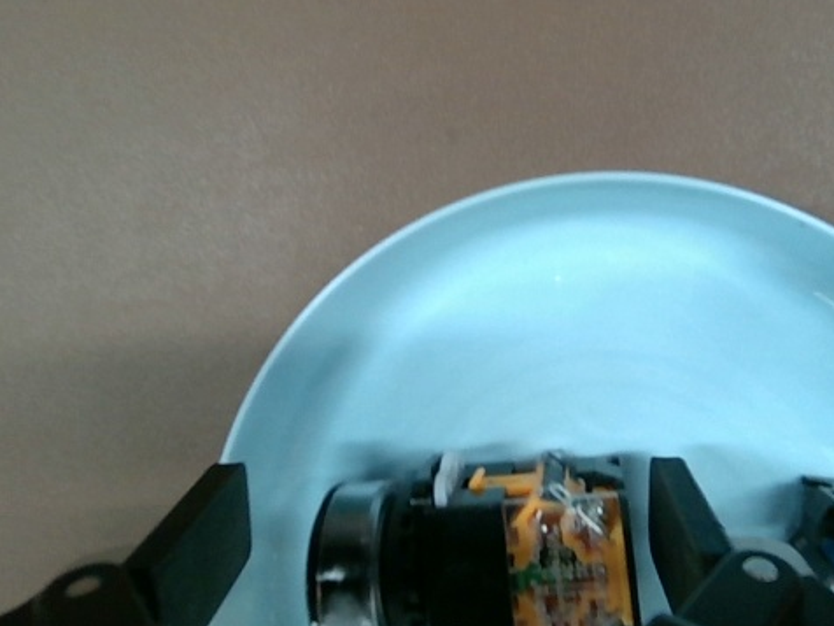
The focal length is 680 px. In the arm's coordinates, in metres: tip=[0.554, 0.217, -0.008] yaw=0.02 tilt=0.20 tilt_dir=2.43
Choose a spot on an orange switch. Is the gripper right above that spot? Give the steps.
Orange switch: at (496, 561)
Spot straight below the gripper: (453, 474)
Gap right in the picture ≈ 0.014 m
Gap up in the picture ≈ -0.008 m
Picture right, in the arm's axes = (cos(yaw), sin(yaw)) = (cos(0.02), sin(0.02)) = (1.000, 0.020)
Picture up, in the arm's axes = (-sin(yaw), cos(yaw)) = (-0.020, 1.000)
Move = gap right × picture right + gap up × picture up = 0.014 × (1.000, 0.020) + (-0.008) × (-0.020, 1.000) = (0.014, -0.008) m
Goal = tip + move = (0.554, 0.217) + (0.014, -0.008) = (0.568, 0.209) m
Distance to move = √(0.014² + (-0.008)²) = 0.016 m
Lined up (within 0.02 m)? 0.016 < 0.02, so yes
